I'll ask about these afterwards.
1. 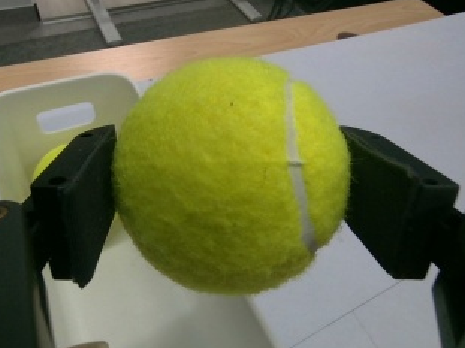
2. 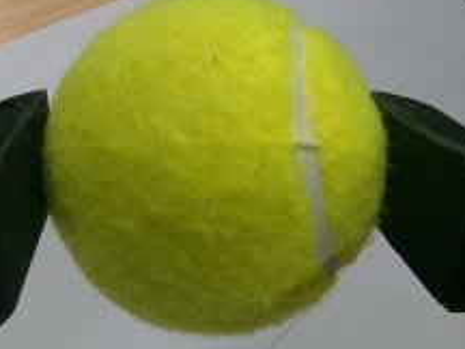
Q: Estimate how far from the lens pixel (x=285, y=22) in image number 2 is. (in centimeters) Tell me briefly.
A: I'd estimate 7.1 centimetres.
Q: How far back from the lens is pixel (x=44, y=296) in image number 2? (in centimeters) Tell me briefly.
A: 24.8 centimetres from the camera.
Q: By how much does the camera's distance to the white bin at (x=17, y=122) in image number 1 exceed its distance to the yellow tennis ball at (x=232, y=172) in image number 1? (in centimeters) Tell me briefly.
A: Close to 15.4 centimetres.
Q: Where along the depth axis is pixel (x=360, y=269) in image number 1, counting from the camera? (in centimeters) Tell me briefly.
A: It's 27.6 centimetres away.
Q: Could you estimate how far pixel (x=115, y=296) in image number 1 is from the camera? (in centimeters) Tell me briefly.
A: Roughly 22.3 centimetres from the viewpoint.
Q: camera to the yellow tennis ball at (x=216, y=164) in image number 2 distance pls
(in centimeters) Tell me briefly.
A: Roughly 6.1 centimetres from the viewpoint.
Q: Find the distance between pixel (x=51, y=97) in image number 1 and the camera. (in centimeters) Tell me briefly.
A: Roughly 21.9 centimetres.
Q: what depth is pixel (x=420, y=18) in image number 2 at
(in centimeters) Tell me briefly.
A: Approximately 50.9 centimetres.
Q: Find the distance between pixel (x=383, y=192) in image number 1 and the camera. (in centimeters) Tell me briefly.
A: Roughly 8.9 centimetres from the viewpoint.
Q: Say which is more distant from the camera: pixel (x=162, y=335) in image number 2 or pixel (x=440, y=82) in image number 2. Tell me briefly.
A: Pixel (x=440, y=82) in image number 2, it's more distant.
